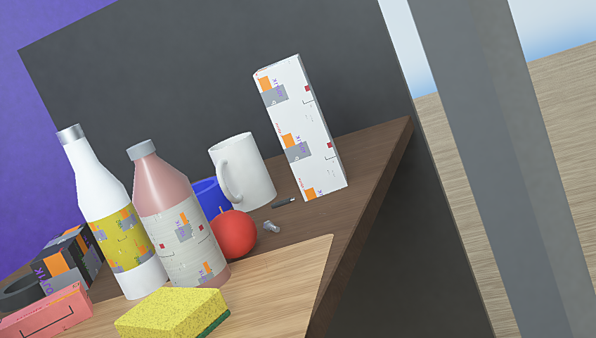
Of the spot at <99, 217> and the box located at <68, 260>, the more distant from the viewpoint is the box located at <68, 260>.
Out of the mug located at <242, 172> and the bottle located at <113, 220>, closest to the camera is the bottle.
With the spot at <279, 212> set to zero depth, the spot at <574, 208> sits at 130 centimetres.
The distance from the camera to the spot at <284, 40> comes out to 116 centimetres.
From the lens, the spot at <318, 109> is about 84 centimetres away.
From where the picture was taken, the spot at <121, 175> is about 140 centimetres away.
